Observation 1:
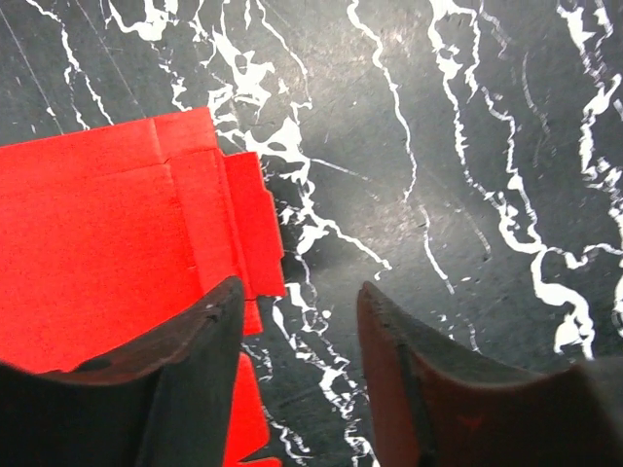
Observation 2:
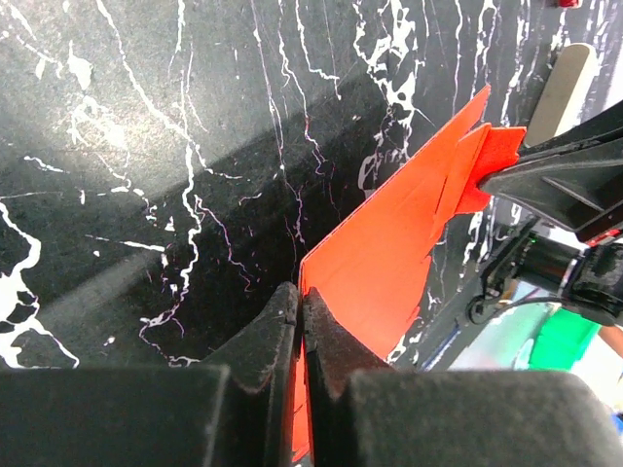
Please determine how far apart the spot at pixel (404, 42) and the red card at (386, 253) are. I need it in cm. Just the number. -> 11.8
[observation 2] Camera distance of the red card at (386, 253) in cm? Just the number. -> 22.5
